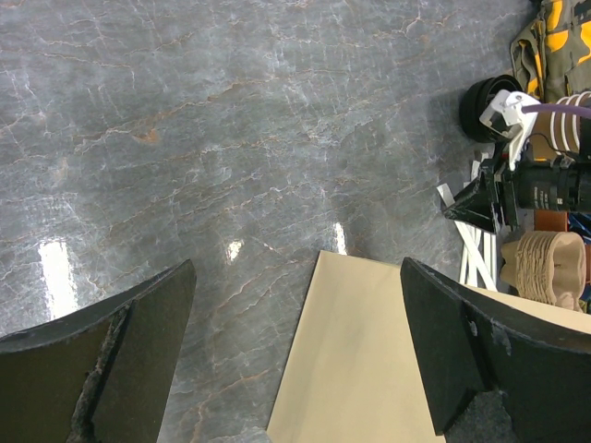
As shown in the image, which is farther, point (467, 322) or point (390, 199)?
point (390, 199)

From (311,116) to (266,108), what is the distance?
5.5 cm

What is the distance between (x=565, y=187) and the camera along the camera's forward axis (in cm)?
37.1

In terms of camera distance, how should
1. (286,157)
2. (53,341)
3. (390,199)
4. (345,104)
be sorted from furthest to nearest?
(390,199) → (345,104) → (286,157) → (53,341)

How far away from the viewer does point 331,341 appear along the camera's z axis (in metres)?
0.347

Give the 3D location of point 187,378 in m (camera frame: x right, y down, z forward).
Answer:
(-0.111, 0.154, 0.354)

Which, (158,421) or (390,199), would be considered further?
(390,199)

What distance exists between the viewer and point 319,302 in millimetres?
386

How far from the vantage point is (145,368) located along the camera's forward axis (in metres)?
0.102

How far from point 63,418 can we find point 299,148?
1.175ft

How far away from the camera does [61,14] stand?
292 millimetres

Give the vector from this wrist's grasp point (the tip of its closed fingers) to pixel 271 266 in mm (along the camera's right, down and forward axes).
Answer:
(-30, 29, 244)

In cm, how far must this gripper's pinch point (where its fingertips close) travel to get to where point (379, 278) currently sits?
19.1

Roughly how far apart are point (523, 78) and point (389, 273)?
49.0cm

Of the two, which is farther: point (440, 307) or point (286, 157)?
point (286, 157)

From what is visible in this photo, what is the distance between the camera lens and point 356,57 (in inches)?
17.17

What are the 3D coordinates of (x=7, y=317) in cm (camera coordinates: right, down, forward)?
(-23.2, 7.5, 28.3)

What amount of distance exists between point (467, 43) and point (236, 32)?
364 mm

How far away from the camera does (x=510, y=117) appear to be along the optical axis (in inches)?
14.55

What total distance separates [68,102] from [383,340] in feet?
1.065

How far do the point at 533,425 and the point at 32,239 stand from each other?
1.124 feet

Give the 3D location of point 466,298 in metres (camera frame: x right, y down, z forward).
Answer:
(0.045, 0.021, 0.099)

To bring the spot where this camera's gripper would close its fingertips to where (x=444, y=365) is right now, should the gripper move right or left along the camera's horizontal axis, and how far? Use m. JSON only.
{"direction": "right", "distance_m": 0.044}

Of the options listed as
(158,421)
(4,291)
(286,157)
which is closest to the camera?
(158,421)

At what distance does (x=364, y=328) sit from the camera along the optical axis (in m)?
0.316

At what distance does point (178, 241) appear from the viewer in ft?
1.131

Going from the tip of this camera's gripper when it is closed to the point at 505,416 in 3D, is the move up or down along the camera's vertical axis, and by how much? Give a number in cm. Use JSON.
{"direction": "down", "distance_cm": 2.2}
